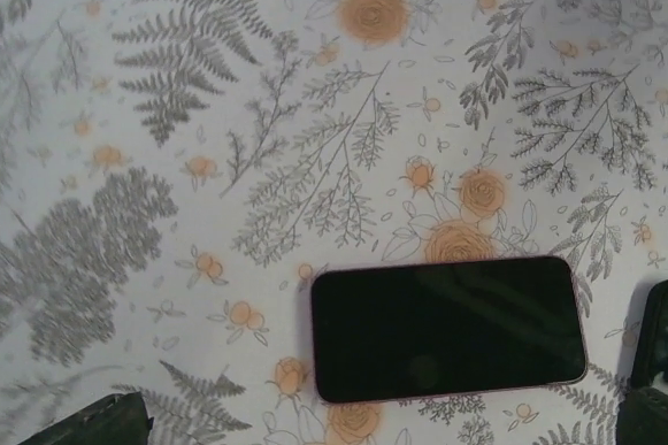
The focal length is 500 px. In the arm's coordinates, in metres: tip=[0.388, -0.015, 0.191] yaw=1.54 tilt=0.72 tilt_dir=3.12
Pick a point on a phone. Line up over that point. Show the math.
Phone: pixel (431, 329)
Spot straight below the gripper: (386, 398)
Gap right in the picture ≈ 0.025 m
Gap up in the picture ≈ 0.036 m
Picture right, in the arm's axes = (cos(yaw), sin(yaw)) = (cos(1.54), sin(1.54)) = (0.031, 1.000)
Picture up, in the arm's axes = (-sin(yaw), cos(yaw)) = (-1.000, 0.031)
Move = gap right × picture right + gap up × picture up = 0.025 × (0.031, 1.000) + 0.036 × (-1.000, 0.031) = (-0.035, 0.026) m
Goal = tip + move = (0.388, -0.015) + (-0.035, 0.026) = (0.353, 0.011) m
Distance to move = √((-0.035)² + 0.026²) = 0.044 m
Already lined up (within 0.02 m)? 0.044 ≥ 0.02, so no
